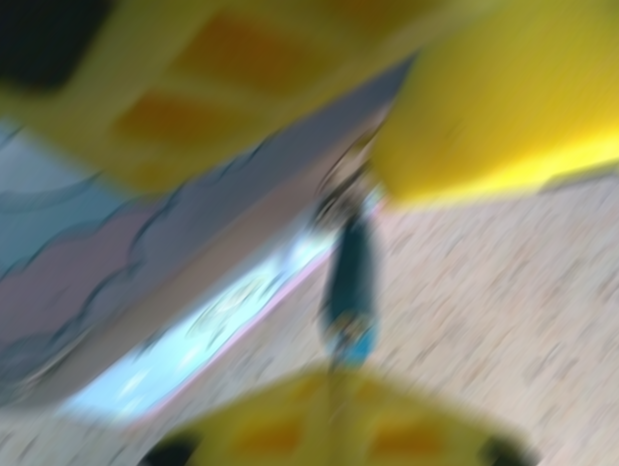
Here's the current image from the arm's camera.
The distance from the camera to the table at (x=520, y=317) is 16 cm.
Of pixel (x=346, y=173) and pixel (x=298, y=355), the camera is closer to pixel (x=346, y=173).
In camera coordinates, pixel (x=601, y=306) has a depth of 16 cm.
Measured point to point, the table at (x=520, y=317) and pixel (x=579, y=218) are 5 cm apart.
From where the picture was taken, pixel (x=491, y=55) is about 7 cm away.
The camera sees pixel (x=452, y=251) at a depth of 17 cm.
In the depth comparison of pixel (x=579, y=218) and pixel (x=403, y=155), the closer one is pixel (x=403, y=155).
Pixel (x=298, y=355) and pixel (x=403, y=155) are 8 cm apart.
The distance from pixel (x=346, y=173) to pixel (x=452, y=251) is 7 cm.
